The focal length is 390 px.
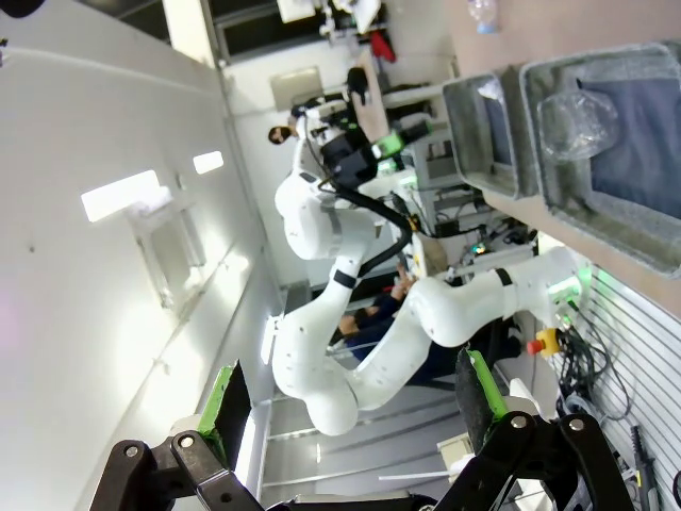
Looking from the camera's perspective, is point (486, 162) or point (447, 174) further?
point (447, 174)

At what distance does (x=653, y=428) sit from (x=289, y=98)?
5896mm

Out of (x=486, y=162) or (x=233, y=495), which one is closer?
(x=233, y=495)

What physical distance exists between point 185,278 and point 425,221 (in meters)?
1.910

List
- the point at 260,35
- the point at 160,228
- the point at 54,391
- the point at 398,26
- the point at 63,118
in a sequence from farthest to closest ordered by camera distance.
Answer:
the point at 260,35
the point at 398,26
the point at 160,228
the point at 63,118
the point at 54,391

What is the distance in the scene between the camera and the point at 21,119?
143.4 cm

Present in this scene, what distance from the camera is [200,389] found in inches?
106.93

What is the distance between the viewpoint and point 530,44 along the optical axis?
0.508 metres

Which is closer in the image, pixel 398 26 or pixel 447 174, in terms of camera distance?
pixel 447 174

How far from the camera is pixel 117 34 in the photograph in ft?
8.153

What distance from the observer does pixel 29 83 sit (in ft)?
4.839

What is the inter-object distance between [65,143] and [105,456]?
69.23 inches

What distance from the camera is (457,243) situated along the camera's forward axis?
2580mm

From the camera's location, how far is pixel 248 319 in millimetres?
4193

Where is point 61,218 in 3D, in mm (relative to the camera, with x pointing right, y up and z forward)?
(-1488, 256, 1697)

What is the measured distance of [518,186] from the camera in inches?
22.42

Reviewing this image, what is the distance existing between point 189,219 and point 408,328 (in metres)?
2.841

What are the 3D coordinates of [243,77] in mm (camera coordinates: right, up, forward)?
(-1497, 2943, 5439)

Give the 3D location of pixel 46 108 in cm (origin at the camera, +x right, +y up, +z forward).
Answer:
(-167.8, 90.7, 163.4)

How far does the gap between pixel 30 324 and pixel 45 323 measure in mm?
101

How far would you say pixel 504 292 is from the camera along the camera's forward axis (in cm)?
80.6

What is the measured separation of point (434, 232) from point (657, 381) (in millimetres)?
1769

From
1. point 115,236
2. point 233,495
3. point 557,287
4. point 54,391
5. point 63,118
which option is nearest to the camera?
point 233,495
